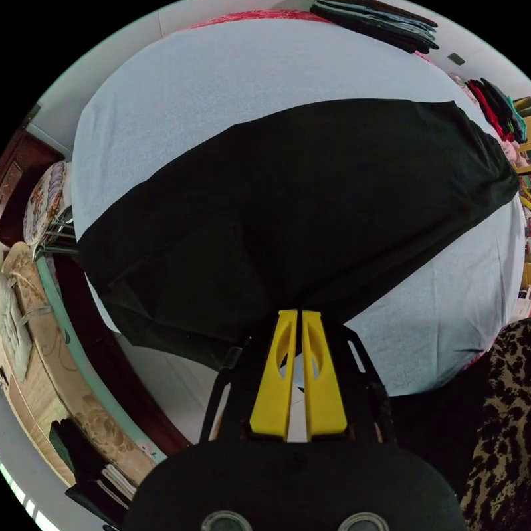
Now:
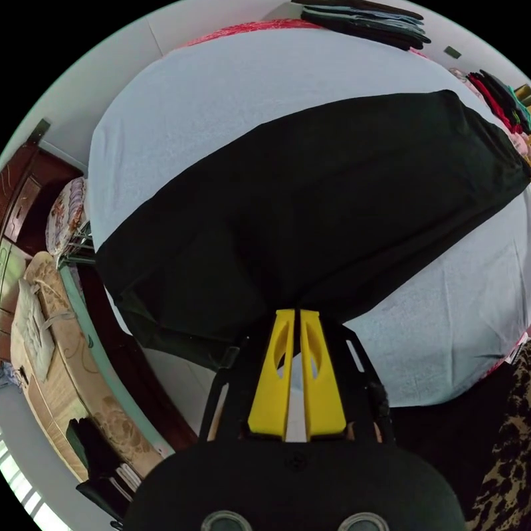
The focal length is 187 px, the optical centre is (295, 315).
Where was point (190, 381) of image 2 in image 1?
[170, 377]
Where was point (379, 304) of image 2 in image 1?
[375, 302]
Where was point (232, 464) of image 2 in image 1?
on the gripper
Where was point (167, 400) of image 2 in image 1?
[147, 396]
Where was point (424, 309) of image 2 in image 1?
[415, 307]
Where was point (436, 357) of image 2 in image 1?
[423, 351]
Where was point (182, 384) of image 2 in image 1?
[162, 379]
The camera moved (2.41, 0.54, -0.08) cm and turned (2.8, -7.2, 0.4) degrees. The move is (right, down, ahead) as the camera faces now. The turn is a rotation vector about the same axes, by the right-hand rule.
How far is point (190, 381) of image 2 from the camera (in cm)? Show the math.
In image 1: (170, 377)
Lens distortion: too large to triangulate
Depth by eye: about 97.1 cm
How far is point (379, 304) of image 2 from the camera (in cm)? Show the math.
In image 1: (375, 302)
Lens distortion: small
With the camera's turn undone = (375, 302) rotated by (-2.8, 7.2, -0.4) degrees = (404, 310)
Parallax in x = 404 - 379 = 25 px
Pixels from centre = 404 - 295 = 109 px
Depth = (focal length * move right - pixels from centre * move ahead) / parallax = (187 * 2.41 - 109 * (-0.08)) / 25 = (450.67 - (-8.72)) / 25 = 459.39 / 25 = 18.4 cm
